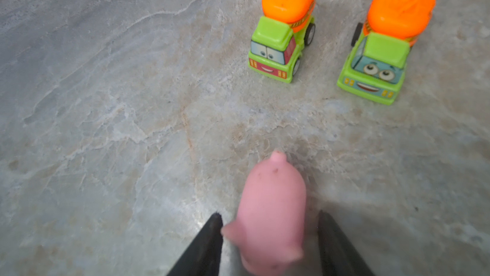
[request] Sweeping your gaze from the left side of the picture, which of the pink pig or the green roof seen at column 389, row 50 would you notice earlier?
[reply] The pink pig.
[request] If a pointer landed on the pink pig when it was meant for the green roof, which direction would correct it, left or right?
[reply] Right.
